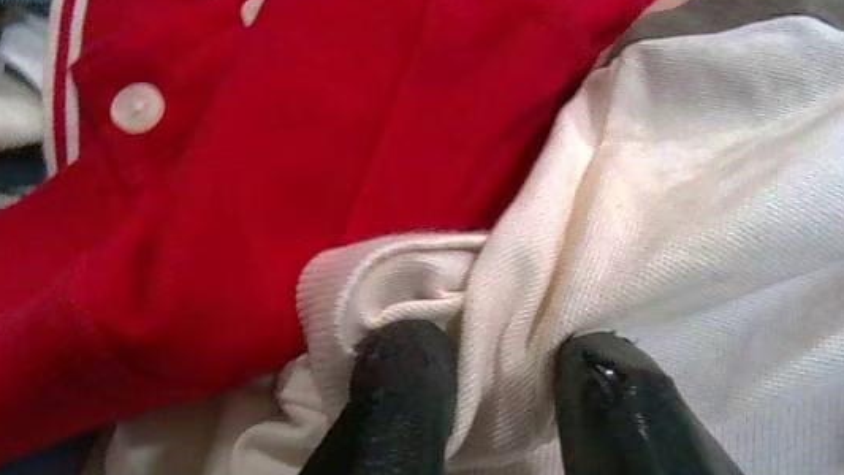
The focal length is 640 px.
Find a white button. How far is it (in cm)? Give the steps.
Position in the image: (138, 106)
Edge pixels: (118, 128), (157, 89)
Span in pixels = sqrt((157 - 118)**2 + (128 - 89)**2) = 55 px
True span ~ 1.2 cm
Depth = focal length * true span / span in pixels = 640 * 1.2 / 55 = 14.0 cm
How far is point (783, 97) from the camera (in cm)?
11.5
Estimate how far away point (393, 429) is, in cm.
7.1
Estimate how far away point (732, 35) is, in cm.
12.0
